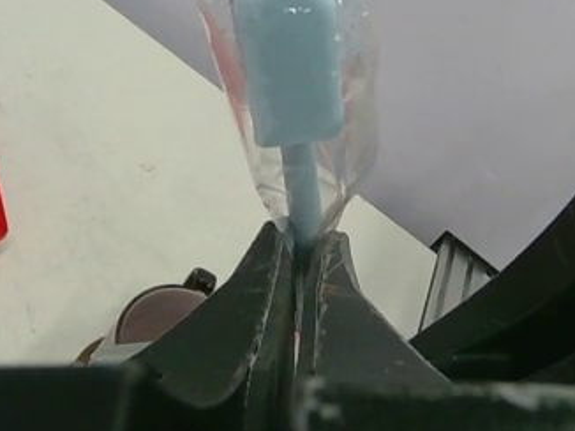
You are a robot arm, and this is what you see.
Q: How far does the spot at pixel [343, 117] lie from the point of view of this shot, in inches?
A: 4.1in
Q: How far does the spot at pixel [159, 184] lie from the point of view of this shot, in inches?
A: 25.9in
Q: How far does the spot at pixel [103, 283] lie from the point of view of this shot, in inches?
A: 22.0in
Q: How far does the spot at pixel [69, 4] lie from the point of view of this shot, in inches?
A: 29.6in
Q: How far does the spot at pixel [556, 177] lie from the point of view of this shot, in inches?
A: 30.2in
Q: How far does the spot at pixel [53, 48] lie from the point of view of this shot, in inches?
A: 27.4in
